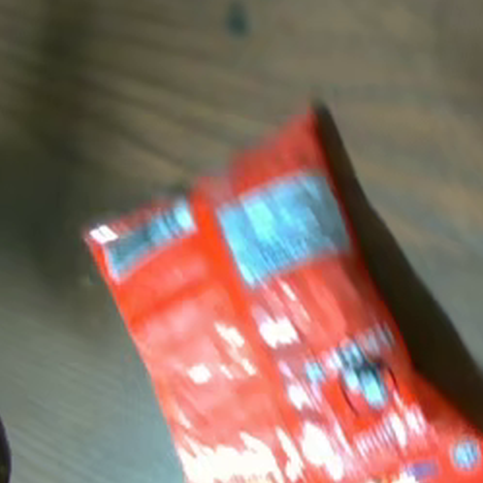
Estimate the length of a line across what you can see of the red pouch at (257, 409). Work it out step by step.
Physical size ≈ 9.2 cm
Edge pixels: (179, 451), (401, 335)
Size in pixels = √((401 - 179)² + (451 - 335)²) = 250 px
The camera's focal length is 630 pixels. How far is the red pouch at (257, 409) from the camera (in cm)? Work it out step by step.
Depth = focal length × physical size / size in pixels = 630 × 9.2 / 250 = 23.2 cm
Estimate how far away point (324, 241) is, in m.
0.227
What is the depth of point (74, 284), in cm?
29.1
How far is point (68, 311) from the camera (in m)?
0.290
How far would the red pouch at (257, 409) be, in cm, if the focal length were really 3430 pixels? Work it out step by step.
Depth = focal length × physical size / size in pixels = 3430 × 9.2 / 250 = 126.2 cm
